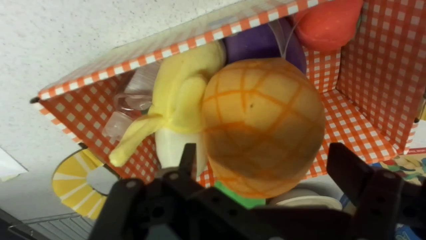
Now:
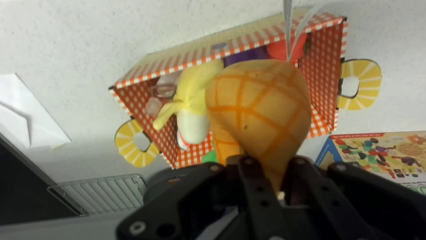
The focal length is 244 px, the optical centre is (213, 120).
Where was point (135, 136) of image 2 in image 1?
[90, 174]
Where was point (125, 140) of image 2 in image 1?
[74, 182]
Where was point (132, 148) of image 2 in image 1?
[88, 192]
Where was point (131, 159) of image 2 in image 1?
[89, 209]
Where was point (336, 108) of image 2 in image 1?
[416, 119]
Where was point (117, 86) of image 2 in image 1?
[43, 96]
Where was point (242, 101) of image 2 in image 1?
moved
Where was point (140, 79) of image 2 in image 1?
[80, 83]
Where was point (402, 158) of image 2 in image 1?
out of view
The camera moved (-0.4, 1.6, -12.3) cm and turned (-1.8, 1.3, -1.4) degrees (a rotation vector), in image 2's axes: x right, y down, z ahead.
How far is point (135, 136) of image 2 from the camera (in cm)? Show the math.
In image 1: (90, 174)
Lens distortion: small
With the camera's turn undone = (90, 174) rotated by (1.8, -1.3, 1.4) degrees = (83, 164)
Parallax in x = 83 - 135 = -52 px
Pixels from centre = 83 - 213 = -130 px
Depth = (focal length · move right - pixels from centre · move ahead) / parallax = (244 · (-0.4) - (-130) · (-12.3)) / (-52) = (-97.6 - 1599) / (-52) = -1696.6 / (-52) = 32.6 cm
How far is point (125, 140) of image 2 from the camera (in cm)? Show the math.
In image 1: (74, 182)
Lens distortion: small
With the camera's turn undone = (74, 182) rotated by (1.8, -1.3, 1.4) degrees = (66, 171)
Parallax in x = 66 - 125 = -59 px
Pixels from centre = 66 - 213 = -147 px
Depth = (focal length · move right - pixels from centre · move ahead) / parallax = (244 · (-0.4) - (-147) · (-12.3)) / (-59) = (-97.6 - 1808.1) / (-59) = -1905.7 / (-59) = 32.3 cm
